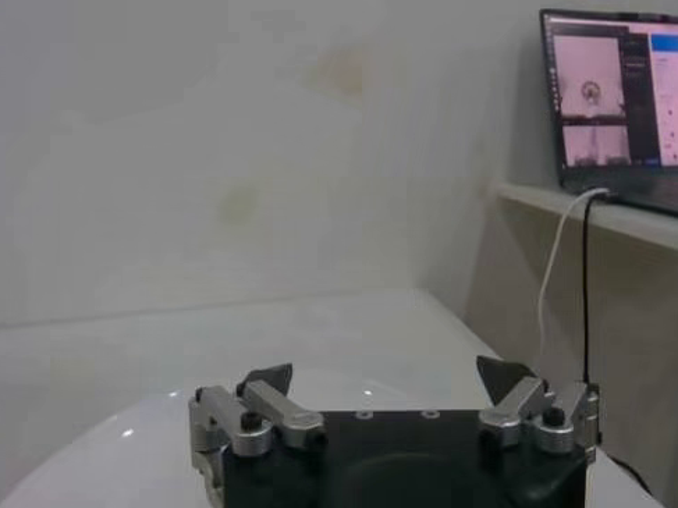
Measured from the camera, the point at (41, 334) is 596 millimeters away.
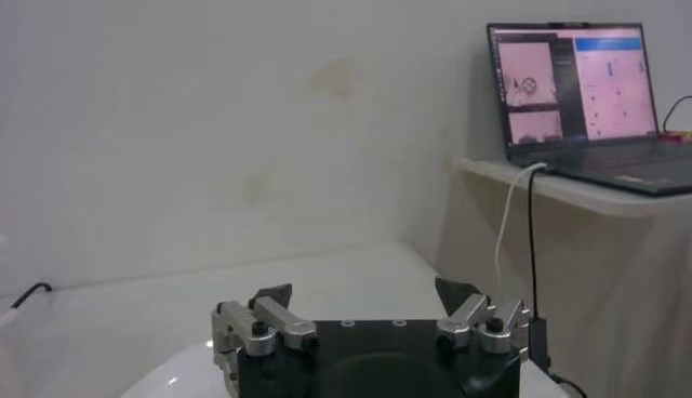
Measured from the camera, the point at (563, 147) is 643 millimeters away.
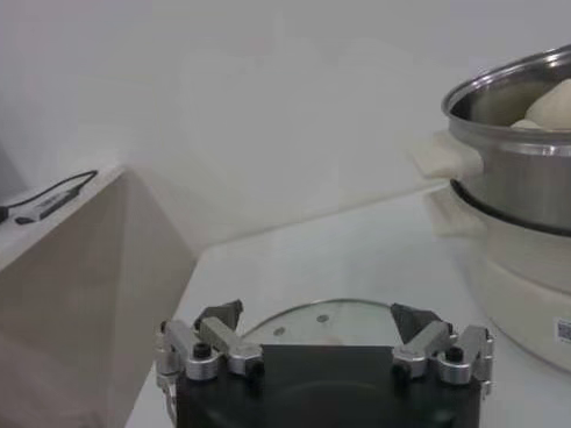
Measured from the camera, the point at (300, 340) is 429 millimeters away.
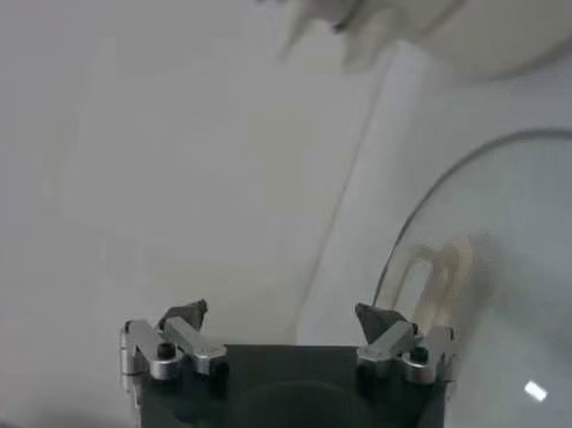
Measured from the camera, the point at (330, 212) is 667 millimeters away.
